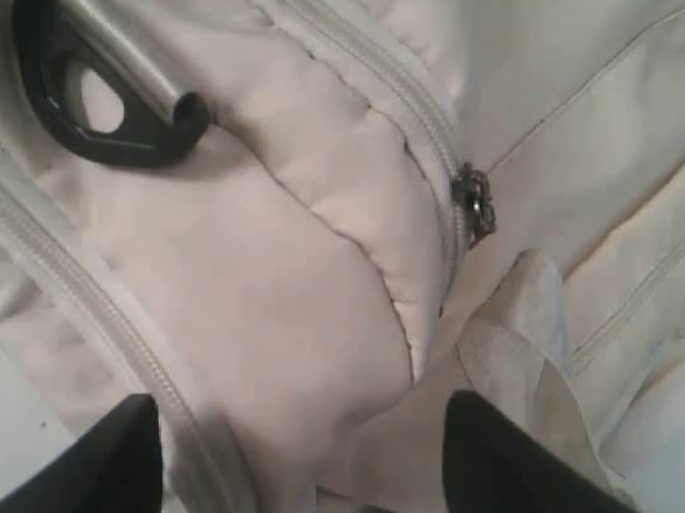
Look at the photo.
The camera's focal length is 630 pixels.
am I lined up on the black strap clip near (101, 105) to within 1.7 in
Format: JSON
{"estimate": false}
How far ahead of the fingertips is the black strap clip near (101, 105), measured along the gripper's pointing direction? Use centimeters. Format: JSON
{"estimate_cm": 4.0}
